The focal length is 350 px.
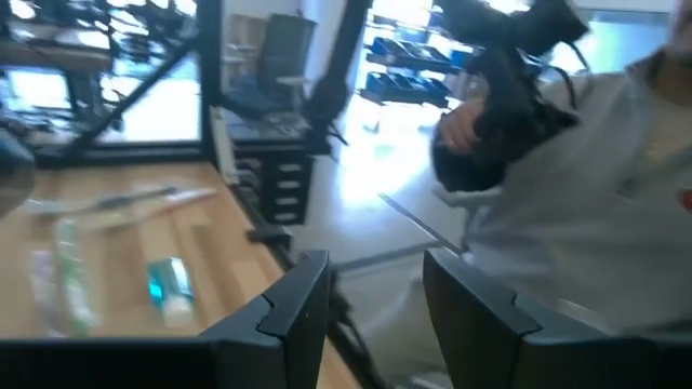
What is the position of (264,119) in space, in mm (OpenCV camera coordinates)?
(-582, -544, 2429)

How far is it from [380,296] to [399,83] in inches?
143.21

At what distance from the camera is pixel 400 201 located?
2.655 meters

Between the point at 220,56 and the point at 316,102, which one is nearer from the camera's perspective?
the point at 220,56

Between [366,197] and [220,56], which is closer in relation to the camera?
[220,56]

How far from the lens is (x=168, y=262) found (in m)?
0.380

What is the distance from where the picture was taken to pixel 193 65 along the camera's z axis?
1.981 ft

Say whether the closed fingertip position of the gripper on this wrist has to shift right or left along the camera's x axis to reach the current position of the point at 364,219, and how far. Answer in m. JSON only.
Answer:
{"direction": "right", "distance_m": 0.099}

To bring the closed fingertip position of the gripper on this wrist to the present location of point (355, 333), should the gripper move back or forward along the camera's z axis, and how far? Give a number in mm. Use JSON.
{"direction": "forward", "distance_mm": 234}

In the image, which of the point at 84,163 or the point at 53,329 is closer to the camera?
the point at 53,329

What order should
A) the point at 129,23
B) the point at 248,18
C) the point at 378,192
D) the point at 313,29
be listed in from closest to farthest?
the point at 129,23 → the point at 313,29 → the point at 378,192 → the point at 248,18

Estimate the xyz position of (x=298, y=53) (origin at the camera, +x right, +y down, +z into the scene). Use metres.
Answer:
(-0.352, -1.033, 2.499)

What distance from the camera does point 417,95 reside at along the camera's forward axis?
4799 mm

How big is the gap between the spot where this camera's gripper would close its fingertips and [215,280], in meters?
0.337

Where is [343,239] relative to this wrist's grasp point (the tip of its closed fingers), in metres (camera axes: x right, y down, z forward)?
(-0.039, 0.223, 1.938)

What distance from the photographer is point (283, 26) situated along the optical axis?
2498 millimetres

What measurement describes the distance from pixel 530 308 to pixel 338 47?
0.706 m

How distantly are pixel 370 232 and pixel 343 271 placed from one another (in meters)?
0.448

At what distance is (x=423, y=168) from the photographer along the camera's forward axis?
11.225 feet

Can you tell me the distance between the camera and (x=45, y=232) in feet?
1.370

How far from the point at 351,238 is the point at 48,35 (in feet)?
5.794

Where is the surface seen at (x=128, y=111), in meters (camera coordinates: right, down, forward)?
(-0.365, -0.143, 0.576)

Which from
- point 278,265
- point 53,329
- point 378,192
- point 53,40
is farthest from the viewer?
point 378,192

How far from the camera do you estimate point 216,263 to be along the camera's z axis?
0.422 m

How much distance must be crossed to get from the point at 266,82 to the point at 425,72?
2.834 metres

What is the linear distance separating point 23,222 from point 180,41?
13.68 inches

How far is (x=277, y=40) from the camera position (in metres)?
2.541
